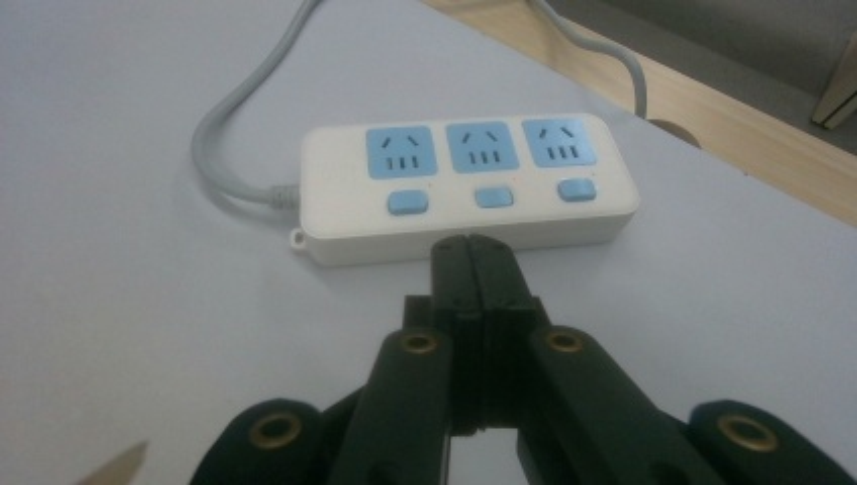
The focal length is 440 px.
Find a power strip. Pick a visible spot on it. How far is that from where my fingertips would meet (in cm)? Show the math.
Where the fingertips would meet: at (462, 268), depth: about 11.2 cm
Power strip: at (518, 178), depth: about 21.9 cm
Ahead = object depth - fingertip depth = 21.9 - 11.2 = 10.7 cm
Right of the fingertips: about 3.6 cm
Down from the fingertips: about -3.8 cm
Total distance = sqrt(ahead^2 + right^2 + down^2) = sqrt(10.7^2 + 3.6^2 + (-3.8)^2) = 11.9 cm
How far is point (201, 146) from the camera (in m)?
0.245
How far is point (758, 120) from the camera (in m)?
0.329
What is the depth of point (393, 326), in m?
0.207
